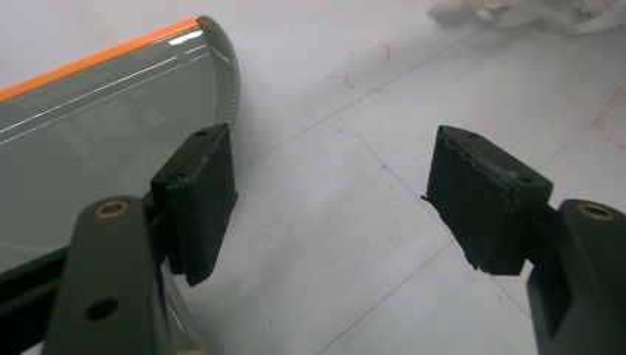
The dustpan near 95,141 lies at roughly 0.174 m from the camera.
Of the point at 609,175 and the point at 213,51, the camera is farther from the point at 213,51.
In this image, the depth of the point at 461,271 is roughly 0.145 m.
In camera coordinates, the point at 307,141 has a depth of 0.178 m.
